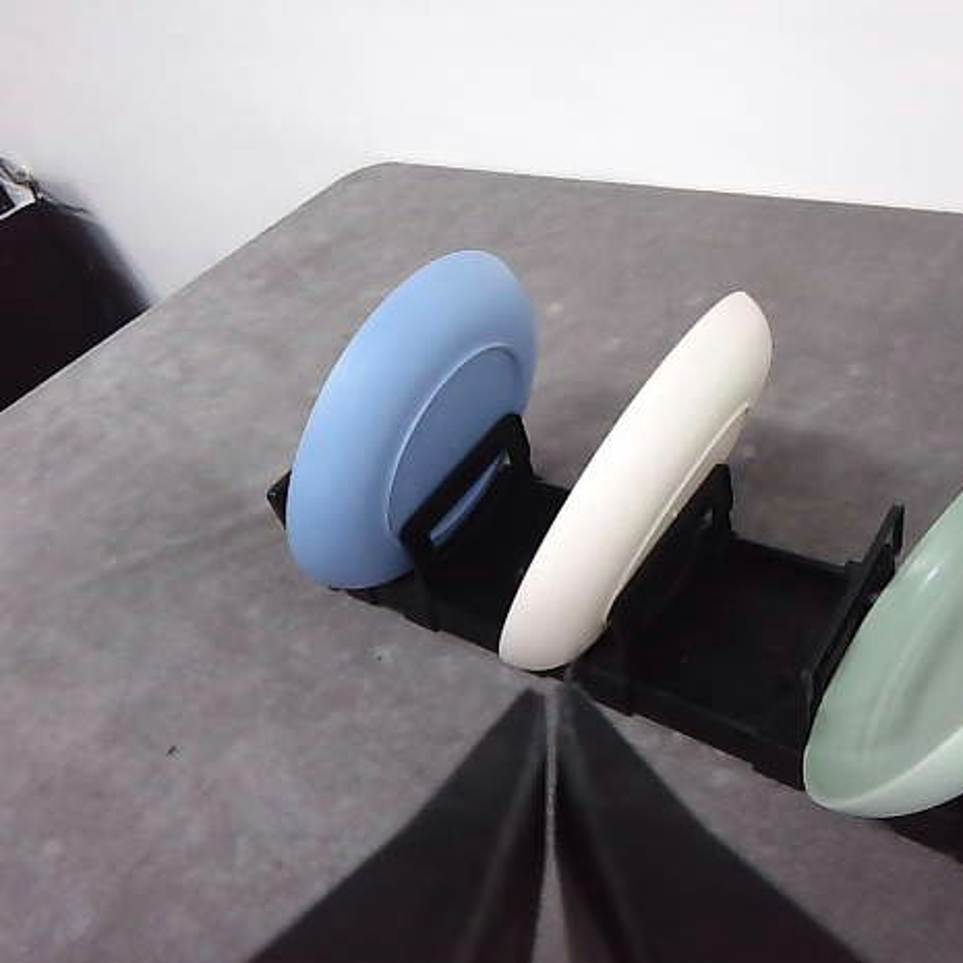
- est. length of the matte blue round plate at pixel [435, 367]: 18 centimeters
- depth at the black rack: 47 centimeters
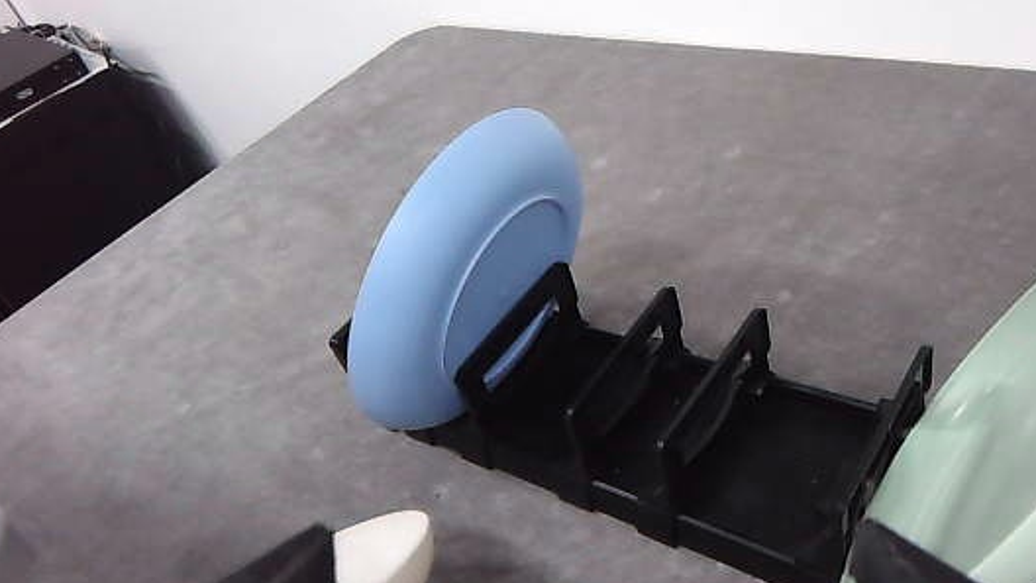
- depth at the black rack: 48 centimeters
